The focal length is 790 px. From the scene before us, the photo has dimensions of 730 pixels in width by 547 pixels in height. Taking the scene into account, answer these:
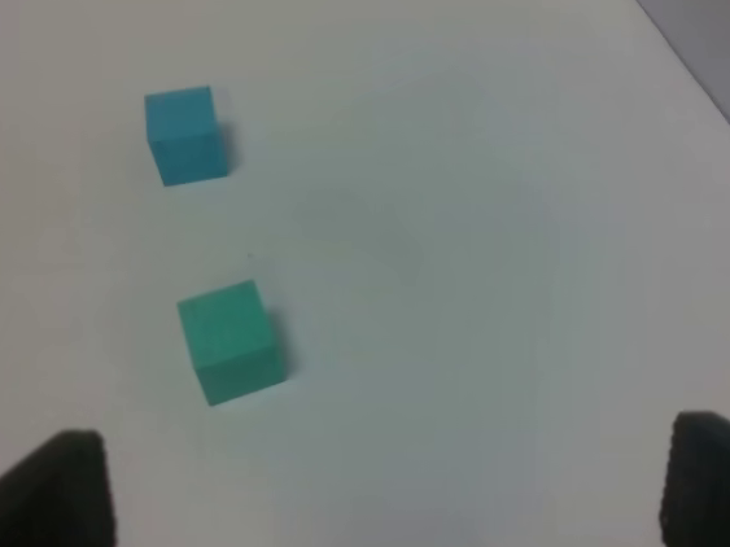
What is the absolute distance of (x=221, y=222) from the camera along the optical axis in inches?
17.45

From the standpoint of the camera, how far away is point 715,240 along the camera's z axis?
0.43 metres

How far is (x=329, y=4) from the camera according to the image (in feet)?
1.87

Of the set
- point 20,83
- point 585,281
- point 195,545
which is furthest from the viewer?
point 20,83

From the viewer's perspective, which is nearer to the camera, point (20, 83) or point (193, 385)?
point (193, 385)

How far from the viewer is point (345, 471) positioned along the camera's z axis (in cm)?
35.3

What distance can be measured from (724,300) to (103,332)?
0.32 meters

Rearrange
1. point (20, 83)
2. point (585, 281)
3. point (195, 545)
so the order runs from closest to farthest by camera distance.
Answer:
1. point (195, 545)
2. point (585, 281)
3. point (20, 83)

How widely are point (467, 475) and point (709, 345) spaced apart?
0.464 feet

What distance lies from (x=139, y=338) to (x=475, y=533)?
187 mm

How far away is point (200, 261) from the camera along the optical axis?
1.397 feet

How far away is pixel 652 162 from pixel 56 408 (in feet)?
1.16

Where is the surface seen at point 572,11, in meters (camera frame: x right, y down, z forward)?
(0.147, -0.186, 0.564)

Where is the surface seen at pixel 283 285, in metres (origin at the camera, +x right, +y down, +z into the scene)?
(-0.043, 0.007, 0.416)

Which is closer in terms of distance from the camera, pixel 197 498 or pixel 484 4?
pixel 197 498

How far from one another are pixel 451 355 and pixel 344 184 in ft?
0.42

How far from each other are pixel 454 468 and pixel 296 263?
13.9cm

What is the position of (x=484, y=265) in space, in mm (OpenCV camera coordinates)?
(64, -5, 424)

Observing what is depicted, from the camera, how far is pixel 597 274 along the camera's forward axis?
42.1cm

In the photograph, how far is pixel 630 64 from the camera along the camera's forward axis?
527 millimetres

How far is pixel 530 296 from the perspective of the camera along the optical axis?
0.41 m

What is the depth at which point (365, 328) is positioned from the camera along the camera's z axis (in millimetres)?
399

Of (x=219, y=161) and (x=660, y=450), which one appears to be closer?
(x=660, y=450)
